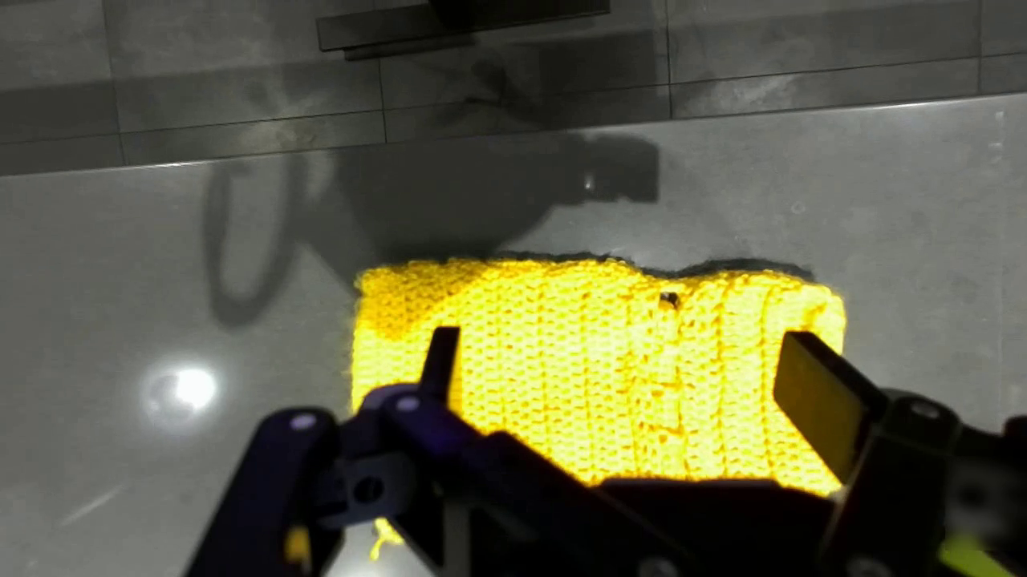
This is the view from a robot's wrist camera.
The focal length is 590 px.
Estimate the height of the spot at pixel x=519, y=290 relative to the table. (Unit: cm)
1.9 centimeters.

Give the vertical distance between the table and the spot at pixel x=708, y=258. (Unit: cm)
0.0 centimeters.

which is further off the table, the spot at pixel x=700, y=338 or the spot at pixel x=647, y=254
The spot at pixel x=700, y=338.

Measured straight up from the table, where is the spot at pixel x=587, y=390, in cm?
1.8 centimeters.

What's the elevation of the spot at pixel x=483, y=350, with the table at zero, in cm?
2.1 centimeters.

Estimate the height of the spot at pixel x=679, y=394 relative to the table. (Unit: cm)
2.4 centimeters.

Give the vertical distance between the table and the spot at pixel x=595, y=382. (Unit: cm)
1.8 centimeters.

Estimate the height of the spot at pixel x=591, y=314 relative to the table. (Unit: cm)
1.8 centimeters.

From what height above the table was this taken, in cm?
35.8 centimeters.

